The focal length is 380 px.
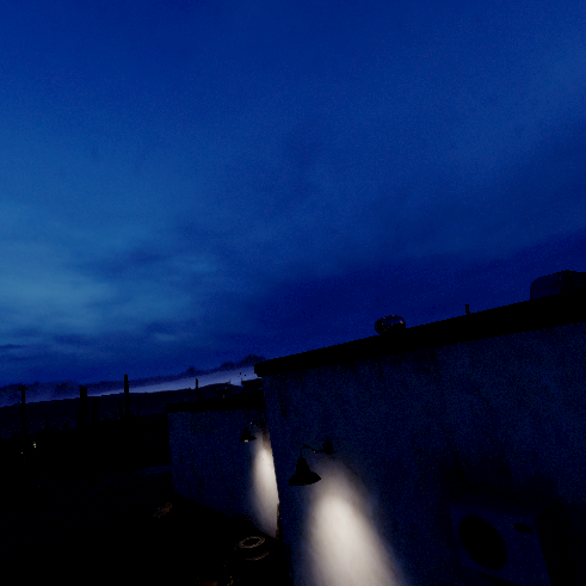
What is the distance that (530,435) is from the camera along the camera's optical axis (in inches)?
139

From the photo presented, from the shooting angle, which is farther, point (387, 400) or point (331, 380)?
point (331, 380)

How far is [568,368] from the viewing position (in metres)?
3.30

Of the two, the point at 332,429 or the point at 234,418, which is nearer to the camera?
the point at 332,429

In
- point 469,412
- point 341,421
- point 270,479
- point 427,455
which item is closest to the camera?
point 469,412

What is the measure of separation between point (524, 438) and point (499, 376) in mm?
569

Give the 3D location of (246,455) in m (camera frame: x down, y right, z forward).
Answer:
(4.67, -1.34, 10.99)

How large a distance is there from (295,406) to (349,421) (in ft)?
4.13

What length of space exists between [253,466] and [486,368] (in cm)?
850

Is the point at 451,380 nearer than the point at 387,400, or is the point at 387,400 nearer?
the point at 451,380

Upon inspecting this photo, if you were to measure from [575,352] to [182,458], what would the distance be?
1501cm

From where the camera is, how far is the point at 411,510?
4.58 meters

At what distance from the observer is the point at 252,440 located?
422 inches

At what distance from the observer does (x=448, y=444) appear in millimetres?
4192

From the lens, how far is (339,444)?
5556 millimetres

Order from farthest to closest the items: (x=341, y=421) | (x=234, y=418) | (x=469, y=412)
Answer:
(x=234, y=418) → (x=341, y=421) → (x=469, y=412)

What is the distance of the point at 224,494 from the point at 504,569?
1043 cm

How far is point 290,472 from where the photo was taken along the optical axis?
6.52 meters

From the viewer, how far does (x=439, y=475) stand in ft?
14.0

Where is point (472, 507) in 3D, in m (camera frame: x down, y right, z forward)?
(1.96, 1.62, 3.55)

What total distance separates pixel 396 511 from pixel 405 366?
1.78m

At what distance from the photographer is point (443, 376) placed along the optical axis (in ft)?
13.9

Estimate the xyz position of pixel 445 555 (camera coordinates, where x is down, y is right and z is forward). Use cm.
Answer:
(285, 164, 423)
